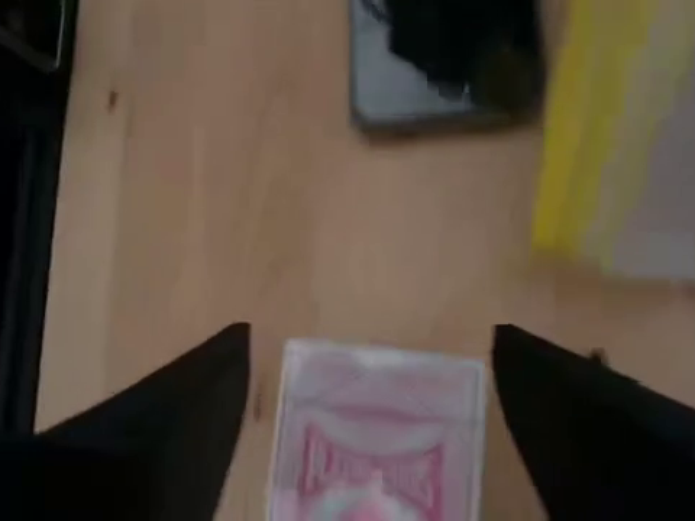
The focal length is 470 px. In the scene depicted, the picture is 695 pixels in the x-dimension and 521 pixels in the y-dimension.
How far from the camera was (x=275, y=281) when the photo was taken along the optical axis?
179mm

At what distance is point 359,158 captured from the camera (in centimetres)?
18.5

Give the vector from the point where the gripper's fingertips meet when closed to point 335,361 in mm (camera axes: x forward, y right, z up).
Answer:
(48, -10, -15)

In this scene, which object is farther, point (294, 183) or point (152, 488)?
point (294, 183)

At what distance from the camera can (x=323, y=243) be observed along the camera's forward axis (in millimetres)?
180

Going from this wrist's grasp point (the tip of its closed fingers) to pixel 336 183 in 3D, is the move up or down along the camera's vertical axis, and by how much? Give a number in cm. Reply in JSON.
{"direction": "up", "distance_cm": 4.9}

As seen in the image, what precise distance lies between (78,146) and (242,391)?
167mm

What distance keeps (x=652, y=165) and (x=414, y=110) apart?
86 mm

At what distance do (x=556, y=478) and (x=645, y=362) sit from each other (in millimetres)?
97

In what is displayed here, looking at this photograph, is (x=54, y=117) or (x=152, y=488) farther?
(x=54, y=117)

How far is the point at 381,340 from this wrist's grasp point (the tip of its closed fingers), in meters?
0.061

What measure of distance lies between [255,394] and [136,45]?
168 mm

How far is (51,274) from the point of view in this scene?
19.0cm

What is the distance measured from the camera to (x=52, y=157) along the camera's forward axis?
205 mm

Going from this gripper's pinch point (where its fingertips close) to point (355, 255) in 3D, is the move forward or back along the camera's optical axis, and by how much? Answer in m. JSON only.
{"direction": "forward", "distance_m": 0.068}

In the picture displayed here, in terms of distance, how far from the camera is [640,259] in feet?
0.537

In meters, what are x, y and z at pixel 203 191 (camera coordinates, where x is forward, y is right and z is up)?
(0.191, -0.060, 0.028)

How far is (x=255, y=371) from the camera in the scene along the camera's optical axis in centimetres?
17.2

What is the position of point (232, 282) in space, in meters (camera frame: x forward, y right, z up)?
(0.181, -0.045, -0.009)

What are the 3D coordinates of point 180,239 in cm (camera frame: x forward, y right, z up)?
(18.7, -6.8, 0.9)

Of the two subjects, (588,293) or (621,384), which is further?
(588,293)

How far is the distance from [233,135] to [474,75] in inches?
3.86

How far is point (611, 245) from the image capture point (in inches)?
6.55

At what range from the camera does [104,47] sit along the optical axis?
21.6 cm
